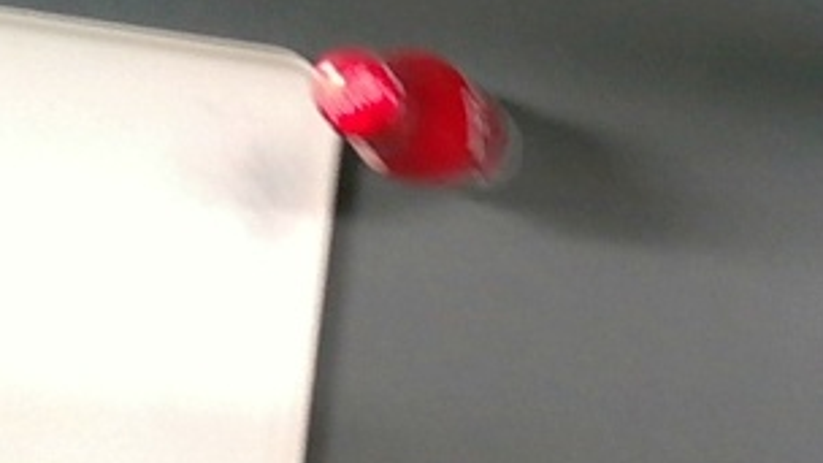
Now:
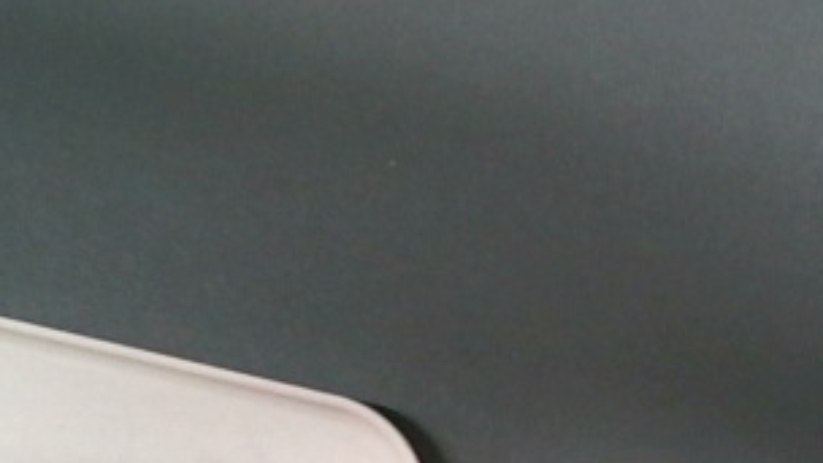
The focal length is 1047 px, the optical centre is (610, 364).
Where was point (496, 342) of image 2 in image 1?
[370, 8]
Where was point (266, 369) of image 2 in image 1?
[233, 36]
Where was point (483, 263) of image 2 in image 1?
out of view
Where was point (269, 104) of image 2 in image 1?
out of view
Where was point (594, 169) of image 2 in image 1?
out of view
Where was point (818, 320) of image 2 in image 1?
out of view
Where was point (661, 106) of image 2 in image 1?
out of view
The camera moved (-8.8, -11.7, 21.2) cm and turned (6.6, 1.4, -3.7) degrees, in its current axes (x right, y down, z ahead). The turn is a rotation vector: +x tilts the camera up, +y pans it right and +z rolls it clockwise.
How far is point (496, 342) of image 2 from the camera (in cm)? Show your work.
Match in image 1: (370, 8)
Lens distortion: small
With the camera's turn undone = (370, 8) rotated by (-6.6, -1.4, 3.7) degrees = (370, 121)
Shift in y = 121 - 342 = -221 px
Pixels from centre = 121 - 364 = -243 px
Depth = (focal length * move down - pixels from centre * move ahead) / shift = (1047 * (-11.7) - (-243) * 21.2) / (-221) = (-12249.9 - (-5151.6)) / (-221) = -7098.3 / (-221) = 32.1 cm
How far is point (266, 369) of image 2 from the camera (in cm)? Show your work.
Match in image 1: (233, 36)
Lens distortion: small
With the camera's turn undone = (233, 36) rotated by (-6.6, -1.4, 3.7) degrees = (233, 138)
Shift in y = 138 - 369 = -231 px
Pixels from centre = 138 - 364 = -226 px
Depth = (focal length * move down - pixels from centre * move ahead) / shift = (1047 * (-11.7) - (-226) * 21.2) / (-231) = (-12249.9 - (-4791.2)) / (-231) = -7458.7 / (-231) = 32.3 cm
